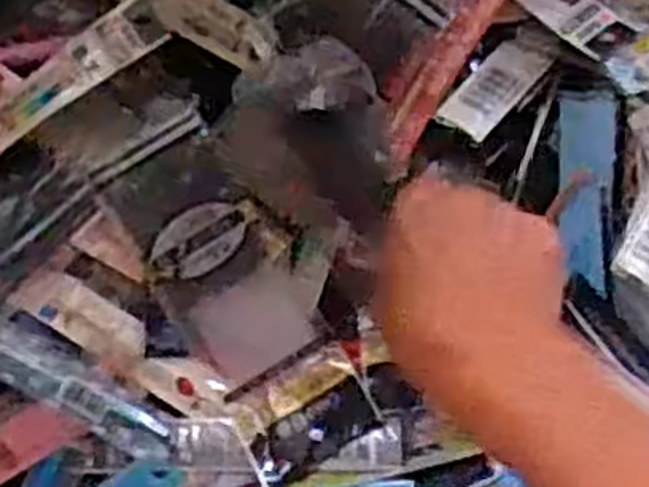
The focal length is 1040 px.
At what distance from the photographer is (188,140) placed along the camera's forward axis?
1.670 ft

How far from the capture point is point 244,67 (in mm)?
507

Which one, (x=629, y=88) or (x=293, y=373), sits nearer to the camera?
(x=629, y=88)

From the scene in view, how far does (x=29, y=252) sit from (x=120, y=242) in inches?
1.69

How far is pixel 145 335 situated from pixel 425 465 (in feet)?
0.49

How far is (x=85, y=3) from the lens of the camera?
0.51 metres

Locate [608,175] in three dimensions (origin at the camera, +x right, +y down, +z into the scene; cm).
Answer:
(13.3, -3.2, 48.0)

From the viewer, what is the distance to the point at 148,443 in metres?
0.51

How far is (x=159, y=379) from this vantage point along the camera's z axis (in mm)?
506

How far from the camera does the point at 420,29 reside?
1.580 ft

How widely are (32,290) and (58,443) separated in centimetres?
7.5

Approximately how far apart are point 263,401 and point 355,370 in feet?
0.15

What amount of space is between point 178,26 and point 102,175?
0.08 metres

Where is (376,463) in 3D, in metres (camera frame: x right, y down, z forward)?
(0.024, 0.104, 0.490)

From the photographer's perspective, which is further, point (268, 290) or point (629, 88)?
point (268, 290)

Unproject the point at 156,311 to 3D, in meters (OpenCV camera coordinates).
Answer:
(-0.081, 0.033, 0.508)

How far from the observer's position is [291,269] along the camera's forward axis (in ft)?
1.71

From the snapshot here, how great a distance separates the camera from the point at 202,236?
505 millimetres

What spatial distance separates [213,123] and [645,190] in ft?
0.69

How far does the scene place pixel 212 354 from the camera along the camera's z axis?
505 millimetres

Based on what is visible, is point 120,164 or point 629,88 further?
point 120,164
